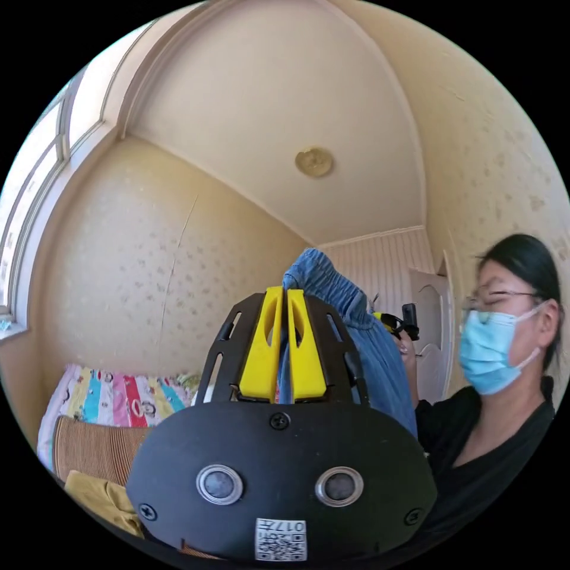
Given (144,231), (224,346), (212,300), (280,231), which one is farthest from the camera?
(280,231)

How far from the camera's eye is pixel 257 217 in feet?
7.668

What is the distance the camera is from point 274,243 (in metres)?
2.564

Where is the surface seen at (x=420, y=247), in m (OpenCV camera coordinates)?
(2.262, -0.728, 2.234)

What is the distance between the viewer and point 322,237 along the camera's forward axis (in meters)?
3.091

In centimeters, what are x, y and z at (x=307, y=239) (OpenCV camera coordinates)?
(39.9, -101.9, 320.5)

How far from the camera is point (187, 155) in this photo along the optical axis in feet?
4.546

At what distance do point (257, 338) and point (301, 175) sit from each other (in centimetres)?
223.0

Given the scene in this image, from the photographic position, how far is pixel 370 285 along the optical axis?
2581mm

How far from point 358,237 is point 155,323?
3385 mm

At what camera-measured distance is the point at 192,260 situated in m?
1.643

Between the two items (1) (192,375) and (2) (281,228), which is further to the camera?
(2) (281,228)

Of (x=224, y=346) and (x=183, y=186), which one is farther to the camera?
(x=183, y=186)

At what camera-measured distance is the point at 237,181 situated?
1.881 m

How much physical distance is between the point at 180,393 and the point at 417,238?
385.0 cm

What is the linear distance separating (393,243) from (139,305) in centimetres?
367.4

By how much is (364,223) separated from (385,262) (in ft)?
2.447

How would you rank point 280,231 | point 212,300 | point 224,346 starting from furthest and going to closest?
point 280,231 > point 212,300 > point 224,346

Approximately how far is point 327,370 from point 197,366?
2.023 meters

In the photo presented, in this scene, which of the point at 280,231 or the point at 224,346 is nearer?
the point at 224,346

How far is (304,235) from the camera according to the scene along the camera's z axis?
3.088 m

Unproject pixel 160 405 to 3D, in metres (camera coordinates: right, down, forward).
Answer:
(-0.930, 0.835, 0.825)

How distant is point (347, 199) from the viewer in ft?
6.812
